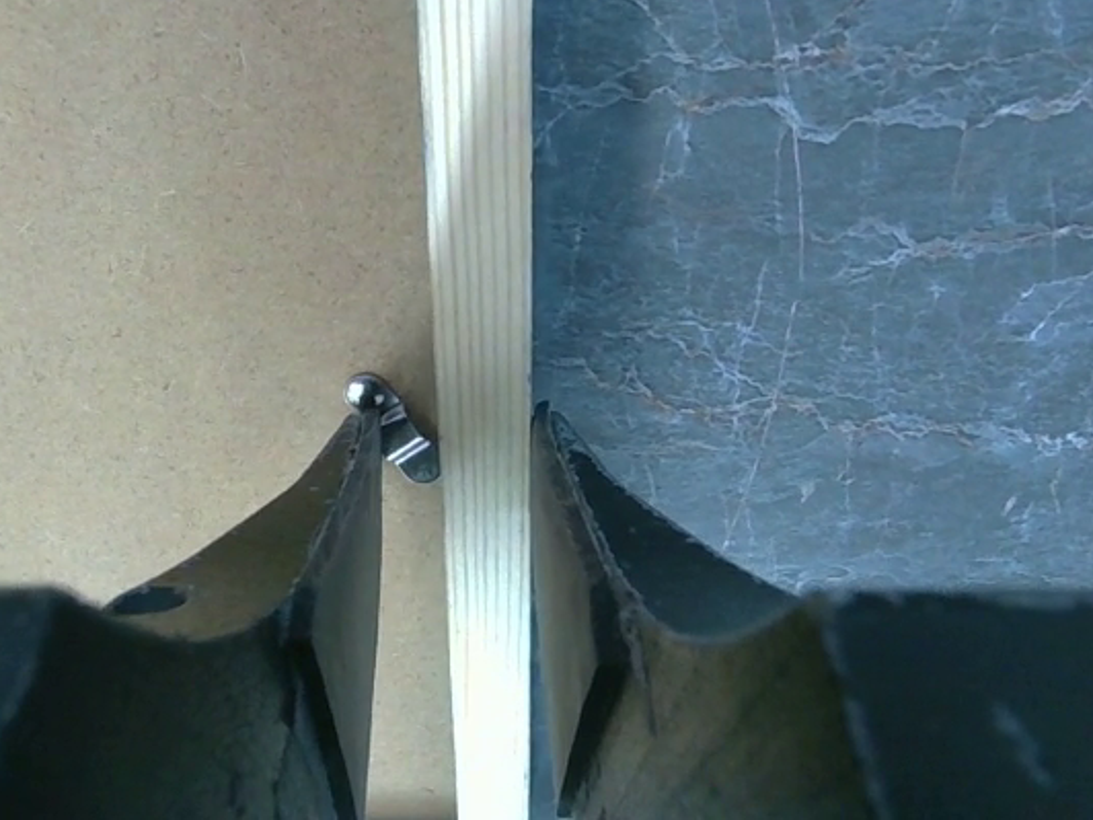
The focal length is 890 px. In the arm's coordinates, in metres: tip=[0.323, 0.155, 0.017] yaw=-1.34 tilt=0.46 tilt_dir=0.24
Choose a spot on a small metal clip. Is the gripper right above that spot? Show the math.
Small metal clip: pixel (411, 449)
Going straight down, the gripper lands at: (460, 424)
Error right in the image ≈ -0.008 m
Error up in the image ≈ -0.005 m
Image right, in the arm's axes = (cos(yaw), sin(yaw)) = (cos(-1.34), sin(-1.34)) = (0.229, -0.973)
Image up, in the arm's axes = (-sin(yaw), cos(yaw)) = (0.973, 0.229)
Move = error right × image right + error up × image up = -0.008 × (0.229, -0.973) + (-0.005) × (0.973, 0.229) = (-0.007, 0.007) m
New position = tip + move = (0.323, 0.155) + (-0.007, 0.007) = (0.316, 0.162) m
Distance to move = √((-0.007)² + 0.007²) = 0.010 m
Lined up (within 0.02 m)? 0.010 < 0.02, so yes
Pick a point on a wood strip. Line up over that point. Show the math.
Wood strip: pixel (471, 214)
Going straight down, the gripper lands at: (460, 424)
Error right in the image ≈ 0.002 m
Error up in the image ≈ 0.038 m
Image right, in the arm's axes = (cos(yaw), sin(yaw)) = (cos(-1.34), sin(-1.34)) = (0.229, -0.973)
Image up, in the arm's axes = (-sin(yaw), cos(yaw)) = (0.973, 0.229)
Move = error right × image right + error up × image up = 0.002 × (0.229, -0.973) + 0.038 × (0.973, 0.229) = (0.037, 0.007) m
New position = tip + move = (0.323, 0.155) + (0.037, 0.007) = (0.360, 0.162) m
Distance to move = √(0.037² + 0.007²) = 0.038 m
Already lined up (within 0.02 m)? 0.038 ≥ 0.02, so no
